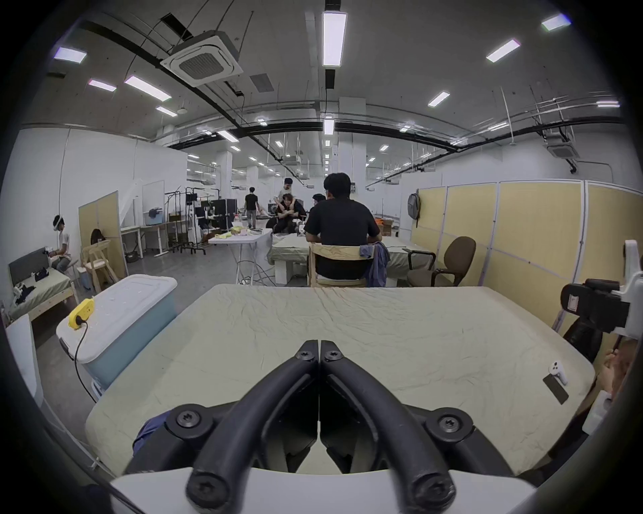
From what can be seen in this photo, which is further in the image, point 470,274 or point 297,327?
point 470,274

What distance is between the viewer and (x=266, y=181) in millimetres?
7496

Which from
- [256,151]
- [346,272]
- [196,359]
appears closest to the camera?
[196,359]

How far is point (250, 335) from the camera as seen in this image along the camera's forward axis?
67.3cm

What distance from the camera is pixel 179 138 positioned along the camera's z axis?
5.336 m

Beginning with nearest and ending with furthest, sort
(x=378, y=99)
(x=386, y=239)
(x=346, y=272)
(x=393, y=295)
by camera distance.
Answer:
(x=393, y=295)
(x=346, y=272)
(x=386, y=239)
(x=378, y=99)

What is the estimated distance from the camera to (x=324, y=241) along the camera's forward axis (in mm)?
1346

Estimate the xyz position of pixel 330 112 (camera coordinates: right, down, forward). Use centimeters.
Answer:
(30.7, -518.8, 549.1)

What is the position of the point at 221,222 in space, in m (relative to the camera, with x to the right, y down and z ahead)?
(-3.443, -1.227, 5.909)

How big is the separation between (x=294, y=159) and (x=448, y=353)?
8293 mm

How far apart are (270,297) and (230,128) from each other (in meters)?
7.205

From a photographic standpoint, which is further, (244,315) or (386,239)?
(386,239)

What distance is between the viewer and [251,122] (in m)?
5.269

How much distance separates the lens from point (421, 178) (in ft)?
10.324

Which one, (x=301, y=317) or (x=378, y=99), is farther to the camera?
(x=378, y=99)

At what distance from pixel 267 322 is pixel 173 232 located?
17.245 feet

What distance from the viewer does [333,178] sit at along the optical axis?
4.421 ft

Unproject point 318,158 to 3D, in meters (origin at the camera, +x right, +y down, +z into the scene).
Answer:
(-0.125, -4.051, 7.103)

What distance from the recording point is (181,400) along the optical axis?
0.336m

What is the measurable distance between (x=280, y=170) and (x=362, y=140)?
3590mm

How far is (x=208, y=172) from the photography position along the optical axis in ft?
21.248

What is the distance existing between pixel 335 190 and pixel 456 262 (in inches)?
48.75

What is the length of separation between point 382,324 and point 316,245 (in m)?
0.734
